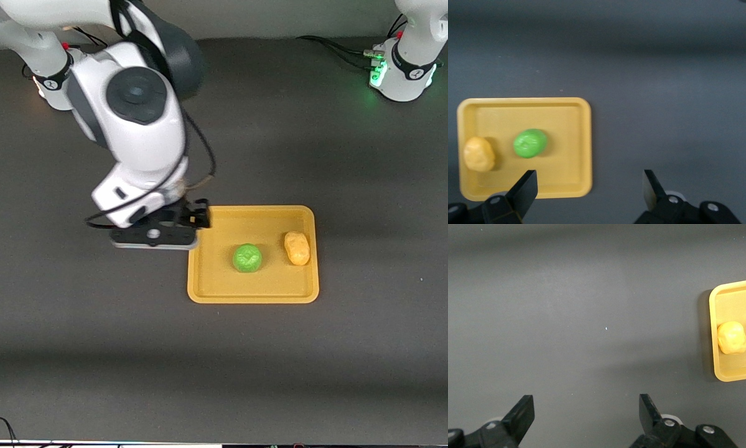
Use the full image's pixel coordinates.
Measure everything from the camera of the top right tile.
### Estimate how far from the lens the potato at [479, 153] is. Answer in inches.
16.9

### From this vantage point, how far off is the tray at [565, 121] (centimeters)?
49.1

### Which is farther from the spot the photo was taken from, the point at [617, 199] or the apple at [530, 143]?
point at [617, 199]

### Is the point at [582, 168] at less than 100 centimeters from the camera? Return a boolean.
true

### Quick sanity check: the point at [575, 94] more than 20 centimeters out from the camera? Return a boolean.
true

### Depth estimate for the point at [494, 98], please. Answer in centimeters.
45.4

